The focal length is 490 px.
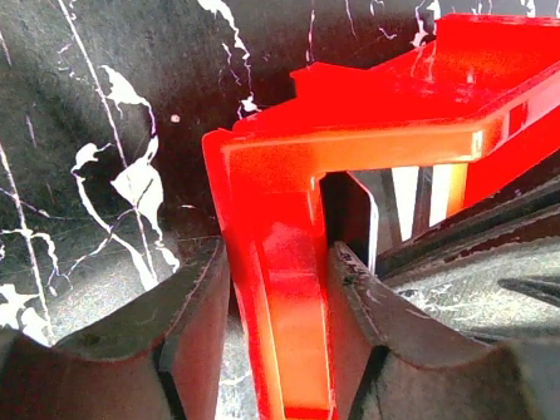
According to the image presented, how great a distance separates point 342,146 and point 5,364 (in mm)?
89

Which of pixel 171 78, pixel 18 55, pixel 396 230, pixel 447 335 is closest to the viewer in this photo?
pixel 447 335

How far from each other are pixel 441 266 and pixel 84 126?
0.10 metres

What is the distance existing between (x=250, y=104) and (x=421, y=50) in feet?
0.30

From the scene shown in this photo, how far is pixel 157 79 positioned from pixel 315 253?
66 mm

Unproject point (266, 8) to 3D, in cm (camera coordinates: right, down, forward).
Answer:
(-0.4, -6.6, 15.6)

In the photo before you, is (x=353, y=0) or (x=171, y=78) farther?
(x=353, y=0)

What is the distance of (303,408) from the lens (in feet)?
0.53

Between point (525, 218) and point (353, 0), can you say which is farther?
point (353, 0)

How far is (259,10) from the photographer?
0.505 ft

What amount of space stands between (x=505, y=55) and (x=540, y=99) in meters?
0.08

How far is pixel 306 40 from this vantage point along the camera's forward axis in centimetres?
17.2

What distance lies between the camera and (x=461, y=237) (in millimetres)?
127

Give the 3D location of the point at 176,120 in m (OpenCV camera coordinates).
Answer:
(-0.031, -0.027, 0.146)

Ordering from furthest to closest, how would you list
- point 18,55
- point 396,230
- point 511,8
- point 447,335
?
point 511,8
point 396,230
point 18,55
point 447,335

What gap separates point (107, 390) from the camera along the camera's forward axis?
4.9 cm

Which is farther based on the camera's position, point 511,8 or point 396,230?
point 511,8

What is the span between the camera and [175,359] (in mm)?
75

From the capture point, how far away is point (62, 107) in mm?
123

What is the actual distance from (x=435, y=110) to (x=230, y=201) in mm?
58

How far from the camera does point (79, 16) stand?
0.12 metres

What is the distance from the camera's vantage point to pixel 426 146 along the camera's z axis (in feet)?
0.37

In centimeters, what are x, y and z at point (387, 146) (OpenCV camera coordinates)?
(2.5, -1.5, 11.2)
